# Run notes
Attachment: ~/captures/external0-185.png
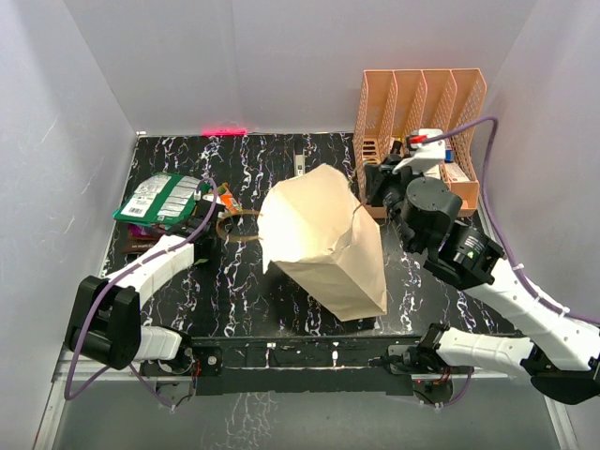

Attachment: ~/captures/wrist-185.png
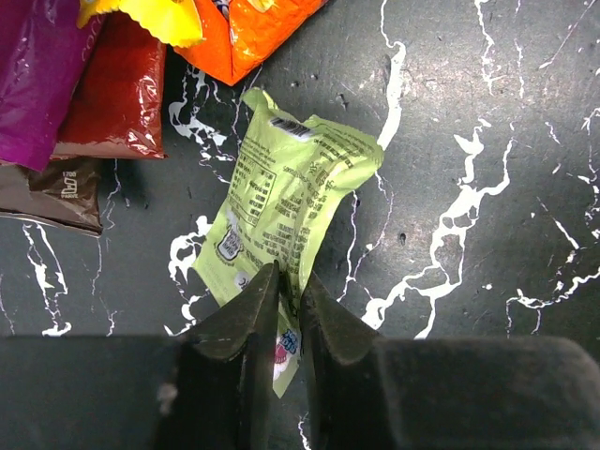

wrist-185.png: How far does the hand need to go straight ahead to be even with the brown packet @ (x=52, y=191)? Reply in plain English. 3.3 cm or so.
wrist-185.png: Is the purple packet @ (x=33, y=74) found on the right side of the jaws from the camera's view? No
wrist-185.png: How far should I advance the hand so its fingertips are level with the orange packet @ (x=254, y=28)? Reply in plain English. Roughly 6.1 cm.
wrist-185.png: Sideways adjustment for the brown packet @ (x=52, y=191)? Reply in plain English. Around 10.5 cm left.
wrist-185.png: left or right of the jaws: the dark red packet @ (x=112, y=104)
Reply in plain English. Hmm, left.
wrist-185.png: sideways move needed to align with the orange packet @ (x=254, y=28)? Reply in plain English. About 1.3 cm left, I think.
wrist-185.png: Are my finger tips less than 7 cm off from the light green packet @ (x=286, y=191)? Yes
